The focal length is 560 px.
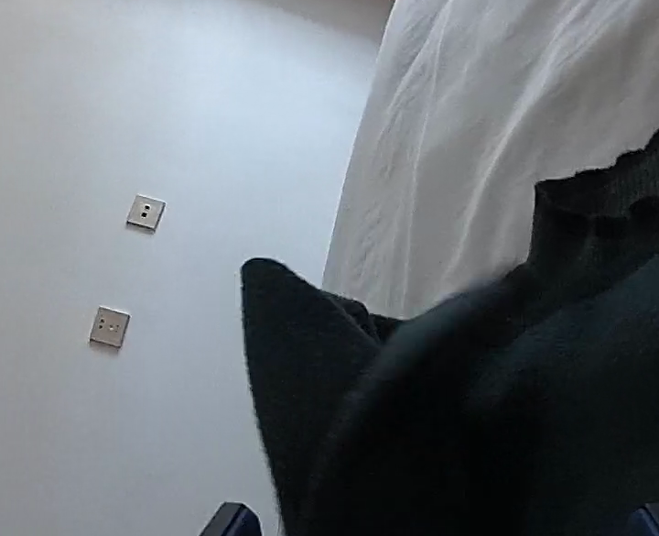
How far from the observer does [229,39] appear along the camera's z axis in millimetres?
1850

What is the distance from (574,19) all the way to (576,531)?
267 mm

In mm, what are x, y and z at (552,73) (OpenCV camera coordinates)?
(116, -111, 280)

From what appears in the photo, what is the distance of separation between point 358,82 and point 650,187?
185.6 centimetres

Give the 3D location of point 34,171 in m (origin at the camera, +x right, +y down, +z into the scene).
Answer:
(-0.899, -0.315, 1.521)

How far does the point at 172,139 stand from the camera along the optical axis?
5.450 ft

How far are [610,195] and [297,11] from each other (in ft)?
6.668

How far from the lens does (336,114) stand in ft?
6.057

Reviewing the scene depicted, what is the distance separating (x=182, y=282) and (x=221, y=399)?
1.103 feet

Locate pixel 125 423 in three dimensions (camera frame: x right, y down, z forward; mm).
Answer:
(-538, 375, 1348)

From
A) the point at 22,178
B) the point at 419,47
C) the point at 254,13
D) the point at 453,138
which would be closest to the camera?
the point at 453,138

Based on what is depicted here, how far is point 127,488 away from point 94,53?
1.363 meters

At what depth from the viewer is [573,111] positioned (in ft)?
0.809

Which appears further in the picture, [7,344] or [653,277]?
[7,344]

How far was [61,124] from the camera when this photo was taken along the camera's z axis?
159.0 centimetres

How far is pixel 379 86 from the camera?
0.729 meters

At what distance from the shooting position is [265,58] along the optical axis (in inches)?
73.14

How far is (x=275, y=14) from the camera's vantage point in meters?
1.944

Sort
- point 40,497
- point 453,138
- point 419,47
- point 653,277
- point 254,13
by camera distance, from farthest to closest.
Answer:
point 254,13
point 40,497
point 419,47
point 453,138
point 653,277

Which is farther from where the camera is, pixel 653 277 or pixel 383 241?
pixel 383 241

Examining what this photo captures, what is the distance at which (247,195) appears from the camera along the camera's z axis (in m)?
1.659

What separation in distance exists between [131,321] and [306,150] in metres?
0.746

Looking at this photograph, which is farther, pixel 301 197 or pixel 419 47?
pixel 301 197
